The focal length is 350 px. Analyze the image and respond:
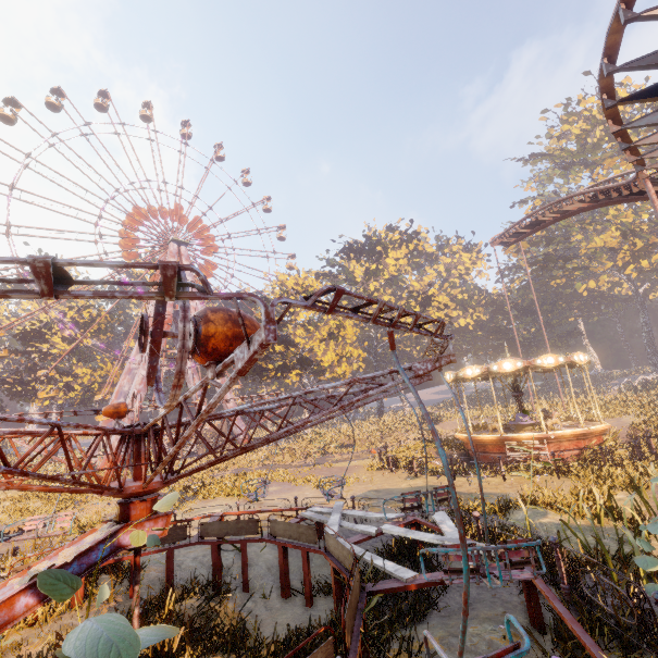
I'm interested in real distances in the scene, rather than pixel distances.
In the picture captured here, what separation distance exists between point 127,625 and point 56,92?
5823 centimetres

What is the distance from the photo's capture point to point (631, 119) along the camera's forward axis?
48.0 m

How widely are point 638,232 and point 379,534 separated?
51.4 meters

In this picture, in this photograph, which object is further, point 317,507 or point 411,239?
point 411,239

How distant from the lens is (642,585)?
5.99m

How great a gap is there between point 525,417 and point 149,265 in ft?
77.1

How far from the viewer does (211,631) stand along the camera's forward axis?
6.01 meters

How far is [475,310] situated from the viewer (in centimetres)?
6500

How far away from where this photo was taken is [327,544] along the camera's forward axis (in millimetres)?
6771

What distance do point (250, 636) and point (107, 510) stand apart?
1441 cm

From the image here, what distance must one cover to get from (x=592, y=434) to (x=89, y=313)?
53212 millimetres

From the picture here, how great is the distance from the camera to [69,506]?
1928cm

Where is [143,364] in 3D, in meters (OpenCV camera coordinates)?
(-19.82, 3.78, 36.80)

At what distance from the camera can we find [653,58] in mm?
6434

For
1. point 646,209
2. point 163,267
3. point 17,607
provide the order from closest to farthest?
point 163,267 < point 17,607 < point 646,209

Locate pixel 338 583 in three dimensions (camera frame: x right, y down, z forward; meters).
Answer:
(0.17, 4.58, 6.35)

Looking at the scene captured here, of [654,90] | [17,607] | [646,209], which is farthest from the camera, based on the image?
[646,209]

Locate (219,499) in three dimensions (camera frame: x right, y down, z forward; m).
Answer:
(-5.17, 7.99, 16.36)

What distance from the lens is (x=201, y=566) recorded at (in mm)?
9178

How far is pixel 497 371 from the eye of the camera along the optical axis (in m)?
18.7

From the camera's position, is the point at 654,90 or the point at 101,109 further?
the point at 101,109

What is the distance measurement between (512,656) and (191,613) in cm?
671

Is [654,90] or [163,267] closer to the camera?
[163,267]
